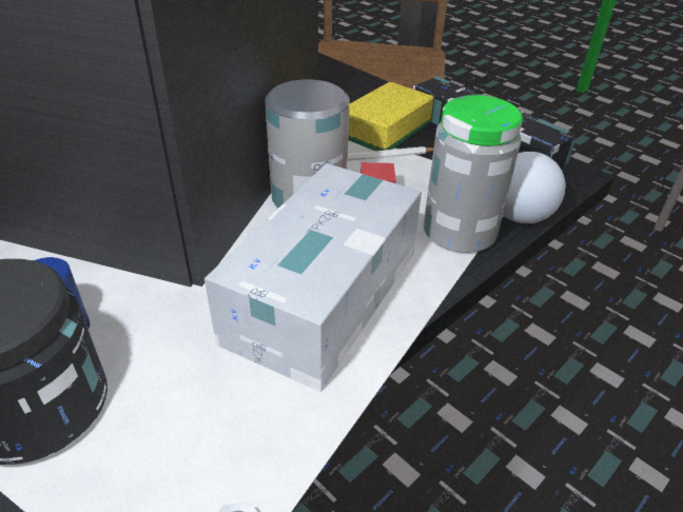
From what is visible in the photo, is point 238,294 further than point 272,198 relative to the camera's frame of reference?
No

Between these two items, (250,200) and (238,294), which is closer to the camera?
(238,294)

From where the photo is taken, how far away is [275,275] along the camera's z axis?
1.284ft

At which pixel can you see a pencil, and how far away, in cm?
(388, 153), 64.2 cm

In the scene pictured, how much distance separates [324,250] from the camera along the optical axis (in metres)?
0.413

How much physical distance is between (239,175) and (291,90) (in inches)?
3.53

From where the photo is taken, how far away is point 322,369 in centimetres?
38.7

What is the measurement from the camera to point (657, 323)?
5.452 ft

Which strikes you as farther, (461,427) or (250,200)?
(461,427)

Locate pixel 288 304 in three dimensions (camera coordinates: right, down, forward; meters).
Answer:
(-0.034, 0.031, 0.370)

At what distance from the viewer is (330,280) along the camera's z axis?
389 millimetres

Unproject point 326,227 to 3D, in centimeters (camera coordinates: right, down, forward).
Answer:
(-1.2, -2.2, 43.4)

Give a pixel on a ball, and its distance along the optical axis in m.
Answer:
[534, 189], 0.512 m

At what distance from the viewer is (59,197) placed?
46.0 centimetres

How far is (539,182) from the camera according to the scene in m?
0.511

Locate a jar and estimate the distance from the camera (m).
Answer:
(6, 359), 0.305 m

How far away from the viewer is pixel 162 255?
465 millimetres

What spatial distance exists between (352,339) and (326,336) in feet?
0.196

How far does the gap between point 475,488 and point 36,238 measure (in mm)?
1081

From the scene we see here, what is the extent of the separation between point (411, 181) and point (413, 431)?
0.915 metres
